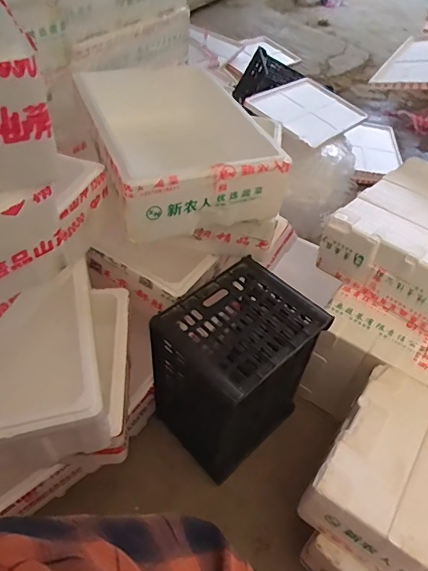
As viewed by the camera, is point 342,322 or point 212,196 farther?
point 342,322

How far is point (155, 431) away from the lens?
1.369 meters

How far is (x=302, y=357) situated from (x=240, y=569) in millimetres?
852

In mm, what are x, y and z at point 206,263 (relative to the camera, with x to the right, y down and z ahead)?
(-22, -62, 1246)

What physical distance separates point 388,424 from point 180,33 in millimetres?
1584

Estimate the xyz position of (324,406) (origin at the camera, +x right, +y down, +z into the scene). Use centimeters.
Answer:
(36.6, 40.0, 143.6)

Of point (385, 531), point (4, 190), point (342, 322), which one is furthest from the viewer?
point (342, 322)

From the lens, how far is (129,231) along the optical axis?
99.1cm

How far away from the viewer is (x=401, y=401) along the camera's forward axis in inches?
42.52

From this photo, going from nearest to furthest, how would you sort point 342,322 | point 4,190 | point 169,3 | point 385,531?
point 4,190, point 385,531, point 342,322, point 169,3

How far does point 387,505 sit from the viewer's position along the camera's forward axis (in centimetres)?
91.7

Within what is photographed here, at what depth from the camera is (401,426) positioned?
1.032 meters

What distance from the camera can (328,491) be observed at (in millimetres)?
928

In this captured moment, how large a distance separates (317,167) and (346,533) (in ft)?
4.718

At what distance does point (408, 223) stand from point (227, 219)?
0.539 metres

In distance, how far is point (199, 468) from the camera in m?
1.332

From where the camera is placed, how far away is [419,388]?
3.649ft

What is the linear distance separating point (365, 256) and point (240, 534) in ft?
2.824

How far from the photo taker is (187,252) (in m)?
1.276

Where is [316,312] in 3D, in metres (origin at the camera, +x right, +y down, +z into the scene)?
(0.265, 0.069, 1.116)

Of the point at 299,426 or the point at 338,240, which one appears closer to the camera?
the point at 338,240

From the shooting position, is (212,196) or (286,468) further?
(286,468)

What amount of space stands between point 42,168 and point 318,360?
1.017 m
